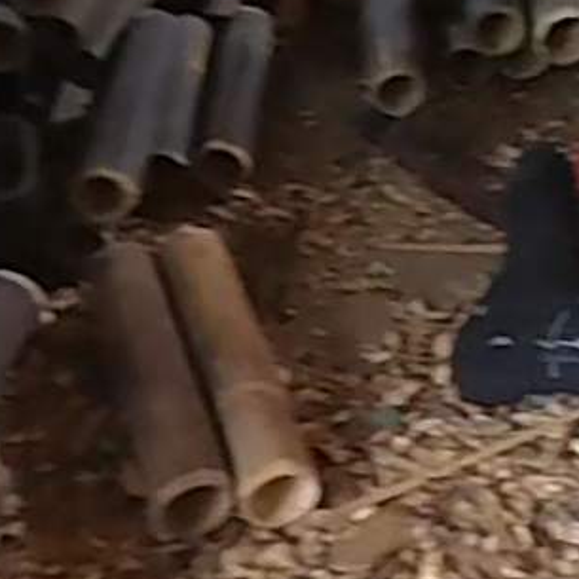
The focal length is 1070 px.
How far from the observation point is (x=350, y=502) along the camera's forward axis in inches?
28.92

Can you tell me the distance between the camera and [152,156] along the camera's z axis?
3.071ft

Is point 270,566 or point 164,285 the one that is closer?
point 270,566

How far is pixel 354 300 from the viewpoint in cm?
88.8

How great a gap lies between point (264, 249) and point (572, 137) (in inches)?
12.97

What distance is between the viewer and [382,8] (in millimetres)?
1015

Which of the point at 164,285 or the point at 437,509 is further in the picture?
the point at 164,285

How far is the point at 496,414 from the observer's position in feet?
2.569

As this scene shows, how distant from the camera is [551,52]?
1.026 m

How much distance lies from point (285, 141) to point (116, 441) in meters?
0.375

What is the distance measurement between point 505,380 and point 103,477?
297mm

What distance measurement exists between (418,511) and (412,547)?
0.088ft

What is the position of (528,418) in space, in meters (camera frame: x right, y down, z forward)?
(0.175, 0.094, 0.781)

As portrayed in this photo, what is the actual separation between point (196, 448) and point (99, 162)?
0.907 feet

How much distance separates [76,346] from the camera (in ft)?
2.827

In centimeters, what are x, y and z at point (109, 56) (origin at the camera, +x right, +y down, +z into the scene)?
(-17.1, -22.2, 101.0)

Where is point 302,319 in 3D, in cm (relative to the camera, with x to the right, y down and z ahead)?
(1.1, 2.4, 87.3)

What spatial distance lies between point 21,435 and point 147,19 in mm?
437

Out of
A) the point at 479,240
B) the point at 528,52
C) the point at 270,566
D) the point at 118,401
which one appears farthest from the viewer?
the point at 528,52

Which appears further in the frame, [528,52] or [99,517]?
[528,52]

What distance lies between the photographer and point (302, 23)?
1.165 m

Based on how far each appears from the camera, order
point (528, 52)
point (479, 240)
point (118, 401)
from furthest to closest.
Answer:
point (528, 52) → point (479, 240) → point (118, 401)

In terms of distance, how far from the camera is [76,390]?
32.40 inches
